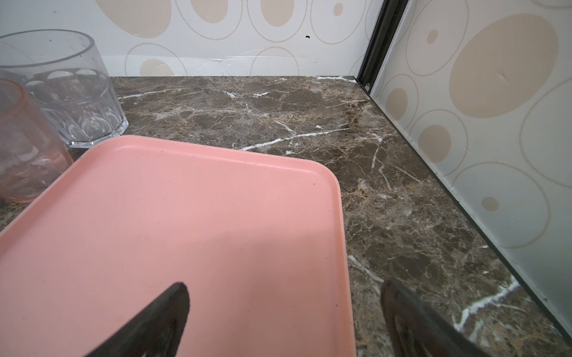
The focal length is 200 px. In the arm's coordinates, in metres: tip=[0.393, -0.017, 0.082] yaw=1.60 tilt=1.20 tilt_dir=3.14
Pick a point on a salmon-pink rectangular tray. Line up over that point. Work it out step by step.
Salmon-pink rectangular tray: at (158, 212)
Going straight down, the gripper lands at: (276, 319)
Gap right in the image ≈ -0.113 m
Gap up in the image ≈ 0.078 m
Image right, in the arm's axes = (cos(yaw), sin(yaw)) = (cos(1.60), sin(1.60)) = (-0.029, 1.000)
Image up, in the arm's axes = (-sin(yaw), cos(yaw)) = (-1.000, -0.029)
Move = gap right × image right + gap up × image up = -0.113 × (-0.029, 1.000) + 0.078 × (-1.000, -0.029) = (-0.075, -0.115) m
New position = tip + move = (0.393, -0.017) + (-0.075, -0.115) = (0.318, -0.132) m
Distance to move = √((-0.075)² + (-0.115)²) = 0.137 m
Lined up before the move (within 0.02 m)? 0.137 ≥ 0.02, so no
